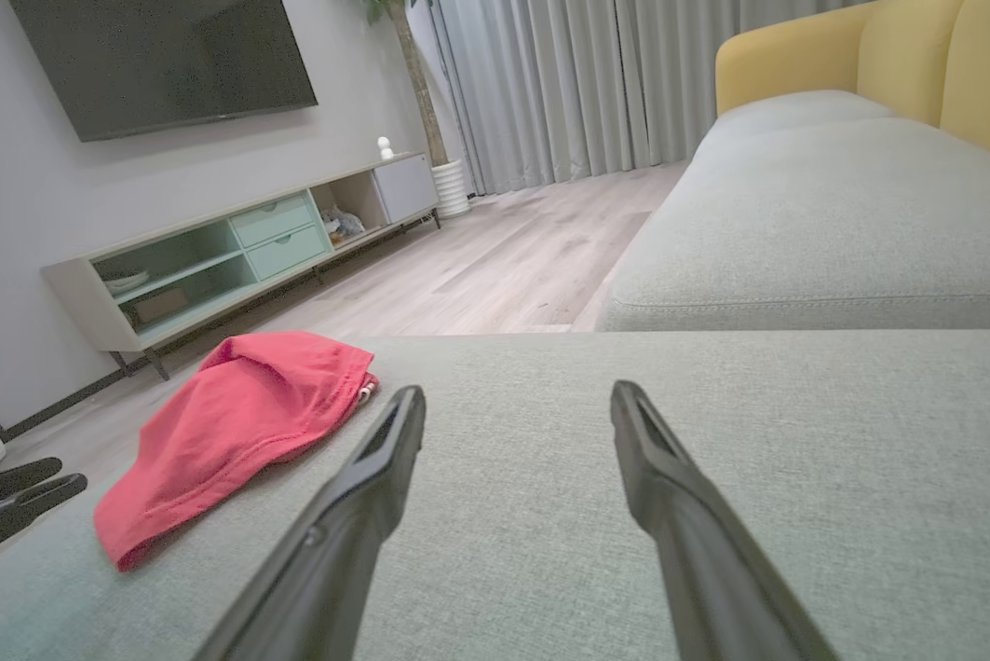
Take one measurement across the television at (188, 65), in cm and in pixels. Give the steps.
Physical size ~ 117.2 cm
Opposite edges: (42, 65), (304, 65)
Size in pixels = 304 - 42 = 262 px
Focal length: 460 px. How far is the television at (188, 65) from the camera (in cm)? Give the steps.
Depth = focal length * physical size / size in pixels = 460 * 117.2 / 262 = 205.8 cm
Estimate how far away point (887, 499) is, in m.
0.18
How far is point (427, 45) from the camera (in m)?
3.49
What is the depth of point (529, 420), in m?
0.30
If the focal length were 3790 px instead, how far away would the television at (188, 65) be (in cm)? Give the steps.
Depth = focal length * physical size / size in pixels = 3790 * 117.2 / 262 = 1695.4 cm
